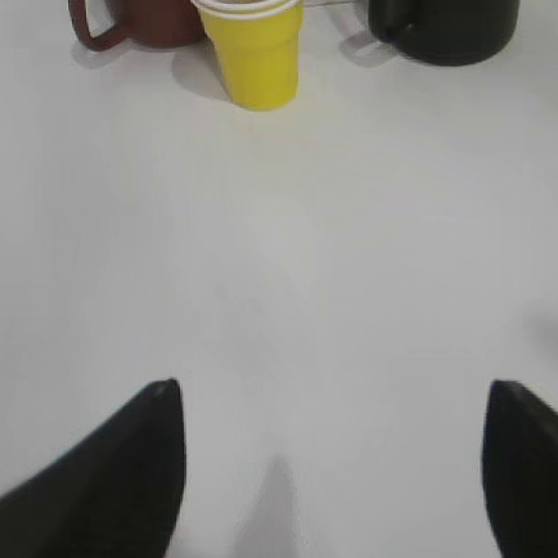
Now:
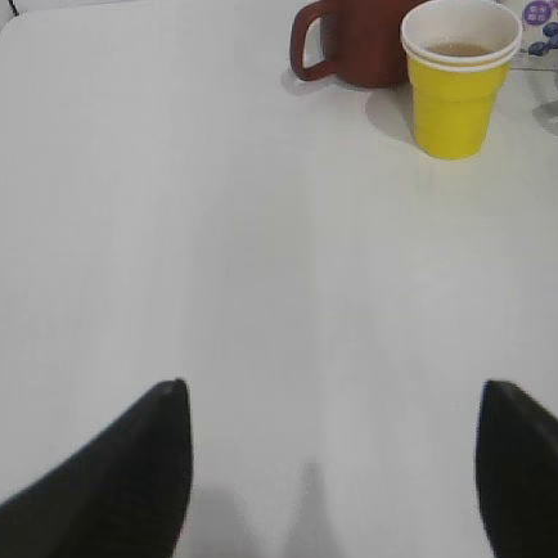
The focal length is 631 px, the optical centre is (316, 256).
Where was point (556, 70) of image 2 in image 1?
[353, 0]
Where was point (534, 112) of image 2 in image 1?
[340, 47]
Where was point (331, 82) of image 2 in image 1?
[128, 48]
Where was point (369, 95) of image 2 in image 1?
[173, 55]
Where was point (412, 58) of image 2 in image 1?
[202, 11]
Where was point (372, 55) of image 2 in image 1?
[164, 12]
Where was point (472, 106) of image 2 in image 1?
[276, 51]
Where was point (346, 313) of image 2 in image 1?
[192, 291]
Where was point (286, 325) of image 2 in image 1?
[131, 320]
